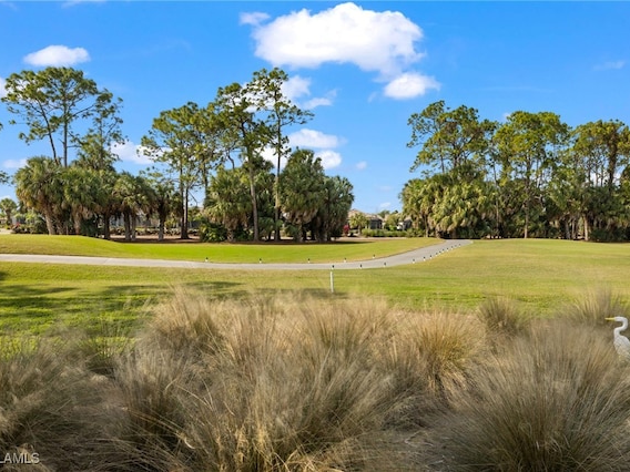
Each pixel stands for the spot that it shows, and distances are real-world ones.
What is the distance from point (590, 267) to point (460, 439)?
21.8 metres

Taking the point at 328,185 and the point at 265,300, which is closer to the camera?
the point at 265,300

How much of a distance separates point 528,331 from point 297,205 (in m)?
43.2

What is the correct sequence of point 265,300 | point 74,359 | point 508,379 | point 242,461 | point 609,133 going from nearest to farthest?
point 242,461 → point 508,379 → point 74,359 → point 265,300 → point 609,133

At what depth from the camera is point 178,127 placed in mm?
54422

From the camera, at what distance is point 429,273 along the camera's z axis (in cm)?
1934

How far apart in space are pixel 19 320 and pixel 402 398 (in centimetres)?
666

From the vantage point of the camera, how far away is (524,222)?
2344 inches

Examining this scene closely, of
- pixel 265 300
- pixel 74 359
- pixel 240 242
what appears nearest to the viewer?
pixel 74 359

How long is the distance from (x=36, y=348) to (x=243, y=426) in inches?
82.4

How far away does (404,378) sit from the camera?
169 inches

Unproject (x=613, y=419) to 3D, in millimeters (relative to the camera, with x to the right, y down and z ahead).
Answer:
(1859, 1142, 2989)

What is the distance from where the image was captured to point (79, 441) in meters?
3.23

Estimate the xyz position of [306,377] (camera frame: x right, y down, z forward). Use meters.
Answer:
(-0.06, 0.98, 3.35)

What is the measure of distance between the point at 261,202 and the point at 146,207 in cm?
1150

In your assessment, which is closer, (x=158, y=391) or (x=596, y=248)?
(x=158, y=391)

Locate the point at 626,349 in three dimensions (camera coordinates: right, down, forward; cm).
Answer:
(306, 112, 472)

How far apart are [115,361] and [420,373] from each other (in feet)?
9.39

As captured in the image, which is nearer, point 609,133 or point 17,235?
point 17,235

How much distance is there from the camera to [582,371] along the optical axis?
3603 millimetres

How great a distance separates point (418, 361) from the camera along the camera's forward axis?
178 inches

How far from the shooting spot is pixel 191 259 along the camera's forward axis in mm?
26125

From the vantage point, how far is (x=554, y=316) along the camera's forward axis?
674cm
